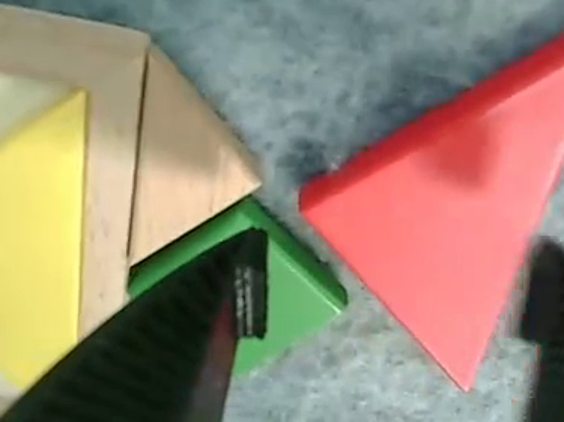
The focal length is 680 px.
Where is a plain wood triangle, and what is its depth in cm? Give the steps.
Location: (196, 170)
Endpoints: (139, 154), (254, 165)
Apparent span = √((254 - 139)² + (165 - 154)²) = 116 px
Physical span ≈ 2.2 cm
Distance from the camera = focal length × physical span / apparent span = 680 × 2.2 / 116 = 12.9 cm
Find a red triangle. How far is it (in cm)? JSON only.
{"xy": [433, 212], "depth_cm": 13.7}
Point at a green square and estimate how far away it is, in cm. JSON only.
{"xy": [306, 295], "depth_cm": 14.9}
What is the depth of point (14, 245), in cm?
14.2
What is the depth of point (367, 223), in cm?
13.8
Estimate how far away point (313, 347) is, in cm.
16.9
